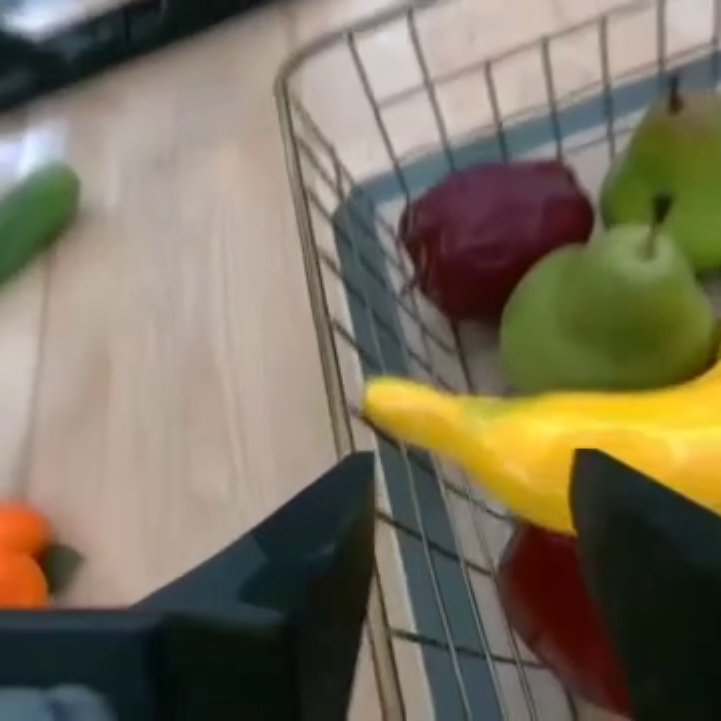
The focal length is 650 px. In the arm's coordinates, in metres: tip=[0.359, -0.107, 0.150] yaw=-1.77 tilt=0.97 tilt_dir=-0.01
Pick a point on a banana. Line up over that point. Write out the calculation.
Banana: at (645, 433)
Where the gripper would land: (538, 610)
Error right in the image ≈ 0.033 m
Error up in the image ≈ 0.021 m
Image right, in the arm's axes = (cos(yaw), sin(yaw)) = (cos(-1.77), sin(-1.77)) = (-0.198, -0.980)
Image up, in the arm's axes = (-sin(yaw), cos(yaw)) = (0.980, -0.198)
Move = error right × image right + error up × image up = 0.033 × (-0.198, -0.980) + 0.021 × (0.980, -0.198) = (0.014, -0.036) m
Goal = tip + move = (0.359, -0.107) + (0.014, -0.036) = (0.373, -0.143) m
Distance to move = √(0.014² + (-0.036)²) = 0.039 m
Lined up before moving (within 0.02 m)? 0.039 ≥ 0.02, so no
